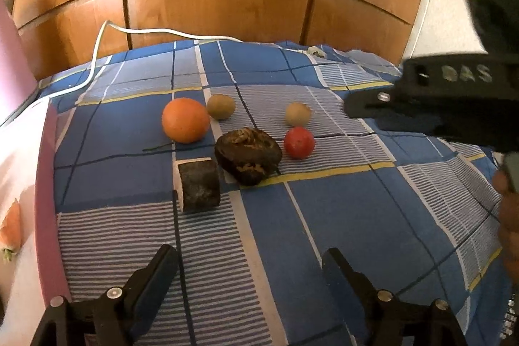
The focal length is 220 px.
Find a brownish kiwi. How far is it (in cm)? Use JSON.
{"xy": [221, 106], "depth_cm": 19.4}
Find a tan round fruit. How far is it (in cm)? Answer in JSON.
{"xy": [297, 114], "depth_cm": 19.8}
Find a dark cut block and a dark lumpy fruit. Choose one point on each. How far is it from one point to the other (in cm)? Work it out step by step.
Dark cut block: at (199, 186), depth ≈ 11.8 cm
Dark lumpy fruit: at (247, 154), depth ≈ 14.5 cm
Difference in the image plane ≈ 3.4 cm
Depth difference = 14.5 - 11.8 = 2.7 cm
Distance = √(difference in the image plane² + depth difference²) = √(3.4² + 2.7²) = 4.3 cm
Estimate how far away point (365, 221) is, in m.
0.145
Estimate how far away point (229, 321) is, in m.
0.096
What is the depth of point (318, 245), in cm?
13.0
